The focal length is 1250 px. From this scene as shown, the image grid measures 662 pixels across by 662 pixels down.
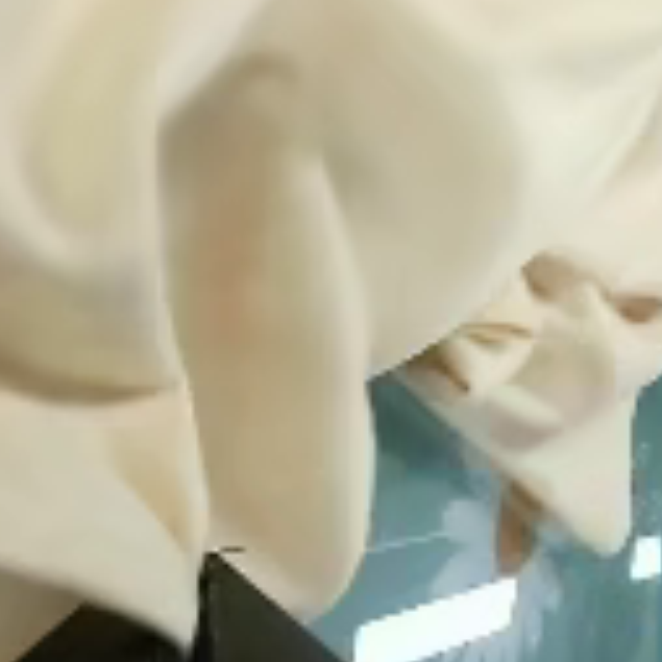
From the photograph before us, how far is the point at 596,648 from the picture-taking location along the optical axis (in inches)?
19.67

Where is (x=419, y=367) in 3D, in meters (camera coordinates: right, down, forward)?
(0.022, 0.009, 0.320)

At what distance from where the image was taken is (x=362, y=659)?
33.7cm

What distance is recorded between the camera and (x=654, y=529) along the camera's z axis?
53.6 cm

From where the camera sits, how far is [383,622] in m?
0.344

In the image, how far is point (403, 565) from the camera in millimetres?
350

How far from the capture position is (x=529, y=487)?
0.391 metres

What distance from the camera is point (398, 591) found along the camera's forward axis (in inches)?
13.76

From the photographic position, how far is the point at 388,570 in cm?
34.2

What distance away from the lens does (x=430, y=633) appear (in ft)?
1.215
